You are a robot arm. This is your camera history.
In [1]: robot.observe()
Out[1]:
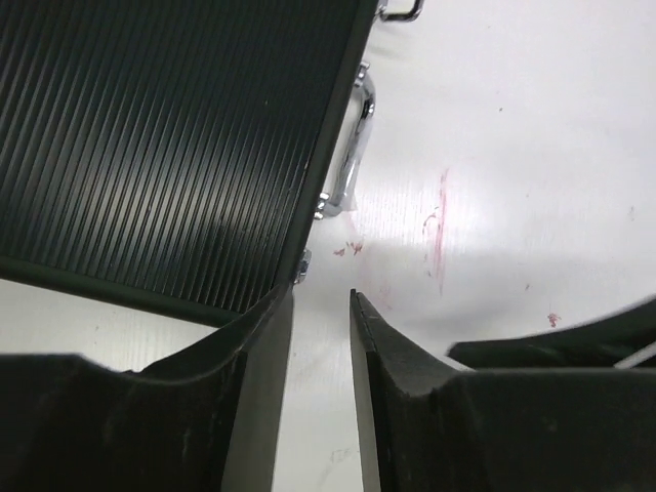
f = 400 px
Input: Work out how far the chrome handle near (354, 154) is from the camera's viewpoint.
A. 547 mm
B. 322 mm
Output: B.
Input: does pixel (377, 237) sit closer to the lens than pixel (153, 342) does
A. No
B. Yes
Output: A.
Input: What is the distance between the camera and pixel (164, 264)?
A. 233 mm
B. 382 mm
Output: A.
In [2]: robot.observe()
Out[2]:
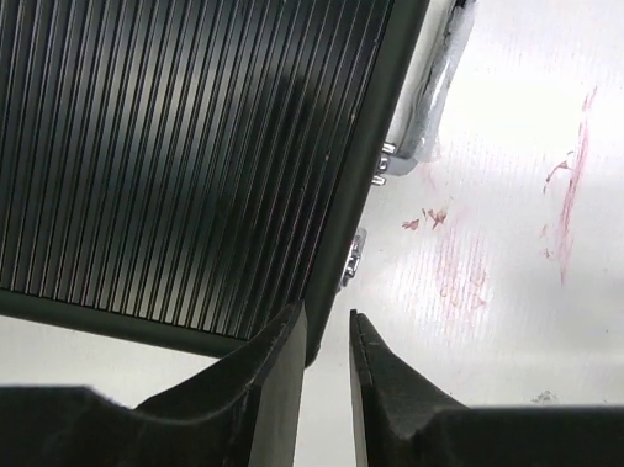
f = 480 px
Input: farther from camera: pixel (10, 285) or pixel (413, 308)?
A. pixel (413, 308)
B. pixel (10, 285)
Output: A.
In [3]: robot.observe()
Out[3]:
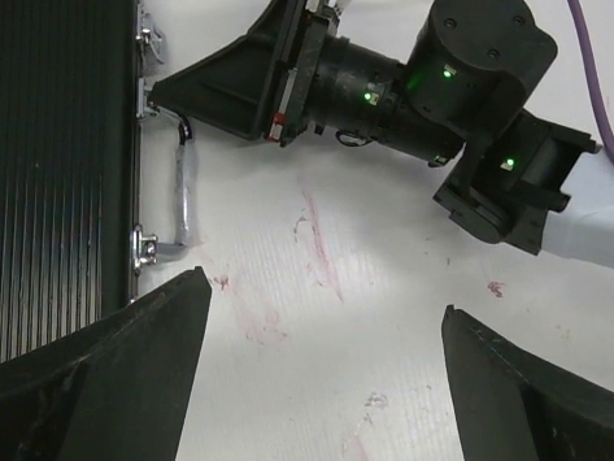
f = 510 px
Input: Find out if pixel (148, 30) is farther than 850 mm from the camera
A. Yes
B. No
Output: B.
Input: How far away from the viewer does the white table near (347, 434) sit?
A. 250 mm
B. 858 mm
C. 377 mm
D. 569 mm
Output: C.
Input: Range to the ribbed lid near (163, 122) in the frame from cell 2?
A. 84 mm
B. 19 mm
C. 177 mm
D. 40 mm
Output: C.
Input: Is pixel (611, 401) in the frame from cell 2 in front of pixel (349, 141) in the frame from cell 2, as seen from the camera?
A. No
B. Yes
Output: A.
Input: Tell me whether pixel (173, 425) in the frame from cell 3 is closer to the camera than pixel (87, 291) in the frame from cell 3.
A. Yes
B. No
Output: A.
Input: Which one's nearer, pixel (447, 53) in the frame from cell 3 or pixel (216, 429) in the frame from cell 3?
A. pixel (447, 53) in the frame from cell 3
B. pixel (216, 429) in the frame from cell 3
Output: A.
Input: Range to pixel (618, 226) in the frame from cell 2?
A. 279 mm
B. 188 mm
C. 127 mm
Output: A.
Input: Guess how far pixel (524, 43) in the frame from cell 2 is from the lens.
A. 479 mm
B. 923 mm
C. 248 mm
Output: C.
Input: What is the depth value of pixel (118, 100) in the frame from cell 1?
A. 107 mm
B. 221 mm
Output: B.
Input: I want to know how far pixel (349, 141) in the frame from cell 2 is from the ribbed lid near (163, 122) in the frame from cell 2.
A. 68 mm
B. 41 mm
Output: A.
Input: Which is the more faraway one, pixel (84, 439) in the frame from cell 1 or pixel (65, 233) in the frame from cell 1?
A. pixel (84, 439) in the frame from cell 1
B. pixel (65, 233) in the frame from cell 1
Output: B.
